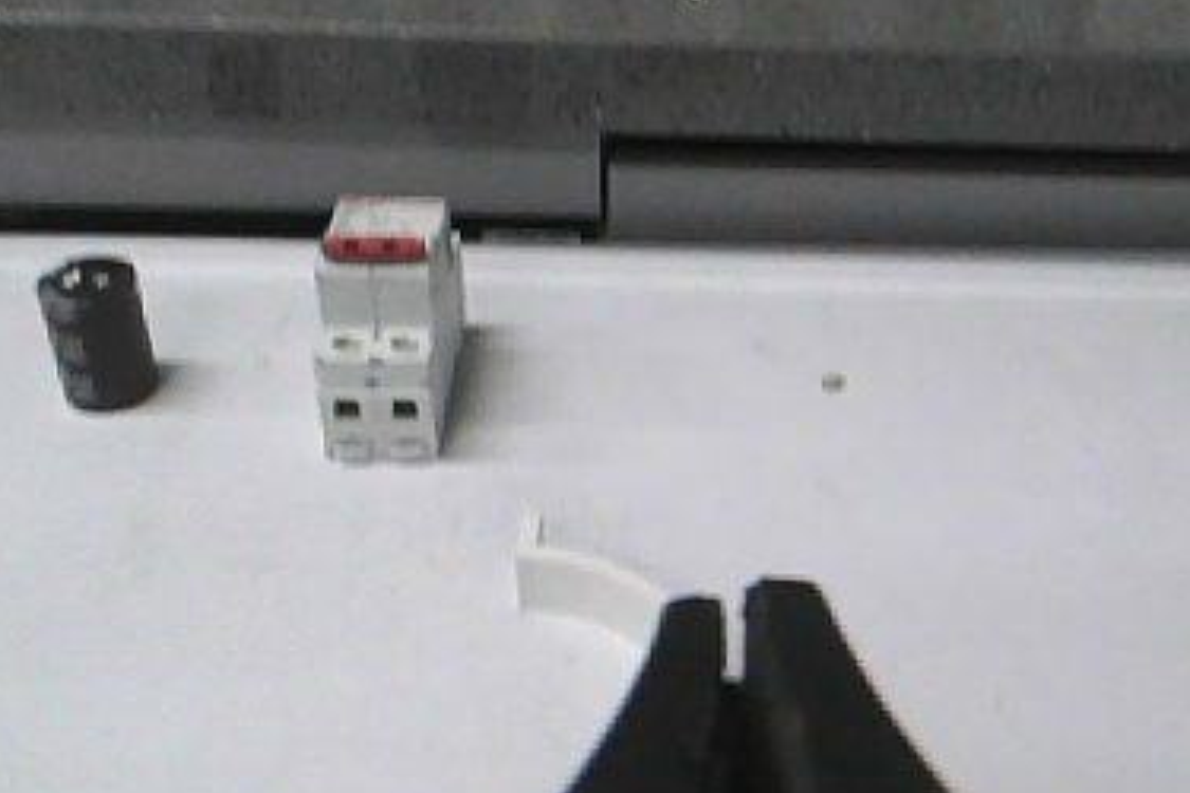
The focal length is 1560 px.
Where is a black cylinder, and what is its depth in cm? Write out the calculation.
Location: (93, 312)
Endpoints: (80, 257), (115, 406)
Apparent size = sqrt((115 - 80)^2 + (406 - 257)^2) = 153 px
Real size ≈ 5.0 cm
Distance from the camera = focal length * real size / apparent size = 1560 * 5.0 / 153 = 51.0 cm
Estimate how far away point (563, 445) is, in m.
0.512
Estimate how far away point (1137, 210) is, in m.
0.616
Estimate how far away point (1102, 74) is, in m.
0.559
